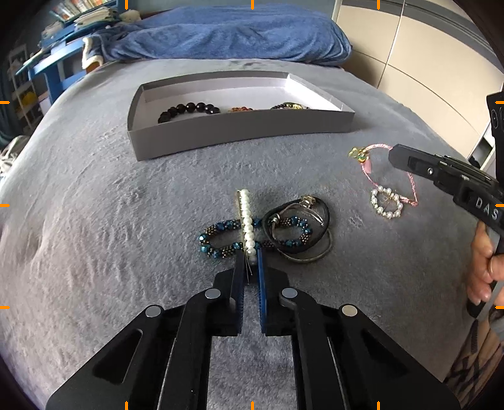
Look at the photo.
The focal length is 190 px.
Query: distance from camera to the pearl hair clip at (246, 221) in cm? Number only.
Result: 13.0
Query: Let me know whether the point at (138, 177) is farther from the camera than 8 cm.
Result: Yes.
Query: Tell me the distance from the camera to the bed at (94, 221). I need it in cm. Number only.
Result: 12.0
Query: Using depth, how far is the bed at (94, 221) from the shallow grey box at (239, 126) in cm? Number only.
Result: 16.1
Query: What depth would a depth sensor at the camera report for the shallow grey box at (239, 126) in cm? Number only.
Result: 18.3
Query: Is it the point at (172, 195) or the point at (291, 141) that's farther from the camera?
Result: point at (291, 141)
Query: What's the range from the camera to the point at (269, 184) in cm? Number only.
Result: 16.5
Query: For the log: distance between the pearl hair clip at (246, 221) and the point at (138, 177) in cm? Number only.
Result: 11.0
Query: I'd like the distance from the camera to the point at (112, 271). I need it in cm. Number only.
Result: 10.0
